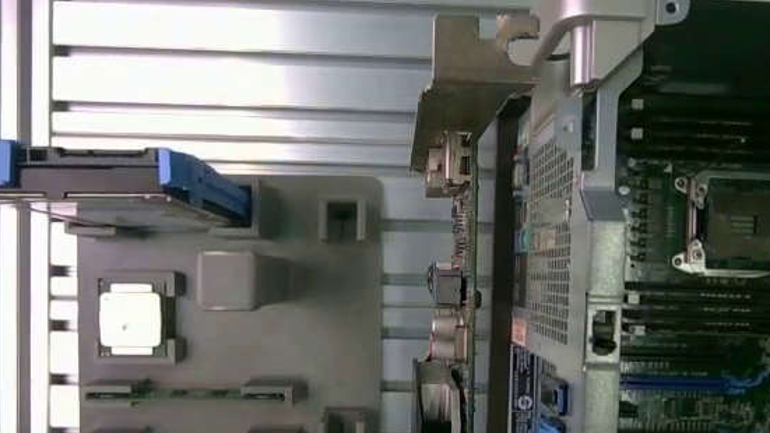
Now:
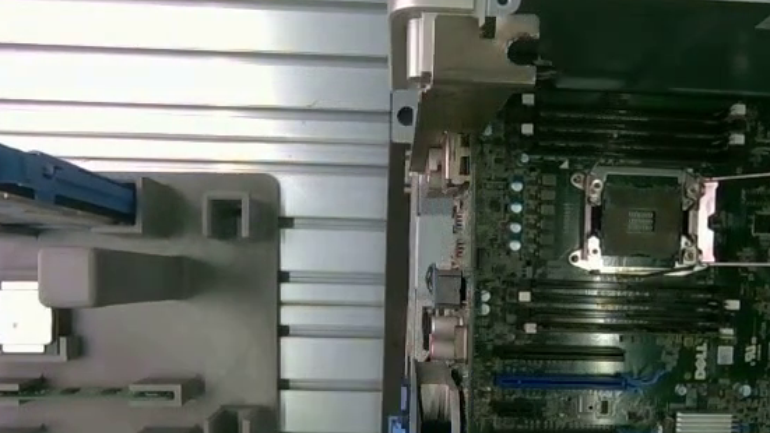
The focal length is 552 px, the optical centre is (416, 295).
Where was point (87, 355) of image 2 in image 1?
[193, 357]
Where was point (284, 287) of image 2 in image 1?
[385, 289]
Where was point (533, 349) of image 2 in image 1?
[637, 351]
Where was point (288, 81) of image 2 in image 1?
[392, 85]
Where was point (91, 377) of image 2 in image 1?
[196, 379]
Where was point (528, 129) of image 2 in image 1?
[638, 133]
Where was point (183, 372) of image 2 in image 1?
[287, 374]
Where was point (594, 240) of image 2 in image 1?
[697, 244]
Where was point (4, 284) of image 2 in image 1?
[114, 286]
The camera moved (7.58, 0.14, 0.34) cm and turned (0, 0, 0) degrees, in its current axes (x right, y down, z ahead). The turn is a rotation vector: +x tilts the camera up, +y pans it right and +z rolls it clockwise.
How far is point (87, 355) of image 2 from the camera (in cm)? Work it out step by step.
In image 1: (193, 357)
Lens distortion: small
Without the rotation = (193, 357) rotated by (0, 0, 0) degrees = (193, 357)
Shift in x = 193 - 87 = 106 px
Pixels from centre = 193 - 416 = -223 px
Depth = (focal length * move right - pixels from centre * move ahead) / shift = (552 * 7.58 - (-223) * 0.34) / 106 = (4184.16 - (-75.82)) / 106 = 4259.98 / 106 = 40.2 cm
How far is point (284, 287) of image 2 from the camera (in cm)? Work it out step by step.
In image 1: (385, 289)
Lens distortion: small
Without the rotation = (385, 289) rotated by (0, 0, 0) degrees = (385, 289)
Shift in x = 385 - 284 = 101 px
Pixels from centre = 385 - 416 = -31 px
Depth = (focal length * move right - pixels from centre * move ahead) / shift = (552 * 7.58 - (-31) * 0.34) / 101 = (4184.16 - (-10.54)) / 101 = 4194.7 / 101 = 41.5 cm
